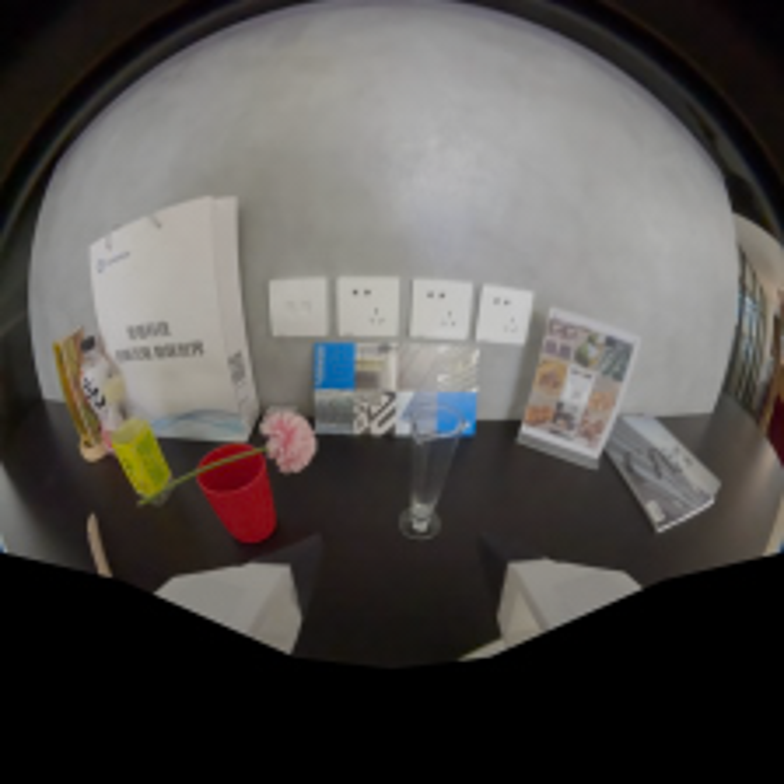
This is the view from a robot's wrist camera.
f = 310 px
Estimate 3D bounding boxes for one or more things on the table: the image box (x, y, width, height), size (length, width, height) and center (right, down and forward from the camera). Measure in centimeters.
- clear glass vase: [399, 402, 67, 137], [4.5, 3.2, 14.4], [3.3, 8.7, 27.8] cm

